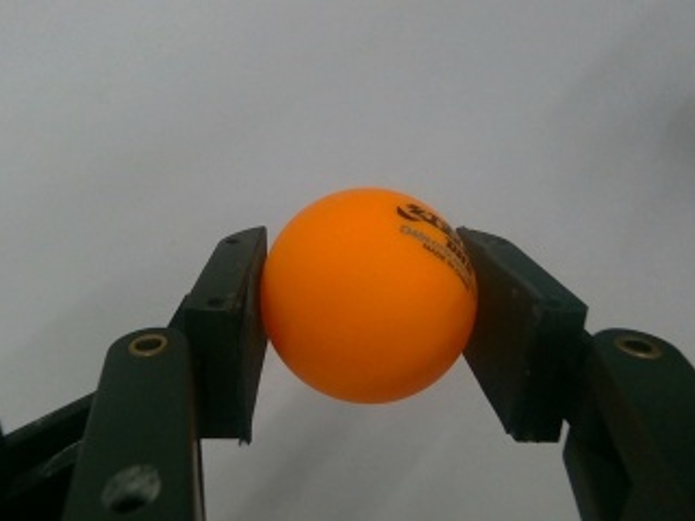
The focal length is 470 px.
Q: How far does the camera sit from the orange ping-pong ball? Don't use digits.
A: Eight centimetres.
